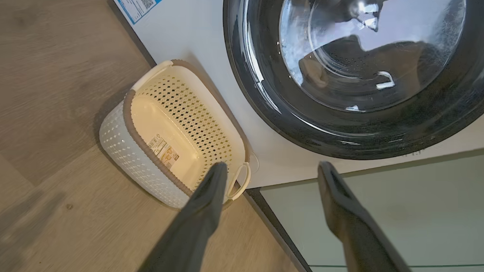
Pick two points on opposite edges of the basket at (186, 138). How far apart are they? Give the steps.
Real size ≈ 24.2 cm
Edge pixels: (135, 180), (223, 109)
Size in pixels = √((223 - 135)² + (180 - 109)²) = 113 px
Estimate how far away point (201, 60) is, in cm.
53.1
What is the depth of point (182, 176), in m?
0.586
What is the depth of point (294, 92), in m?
0.484
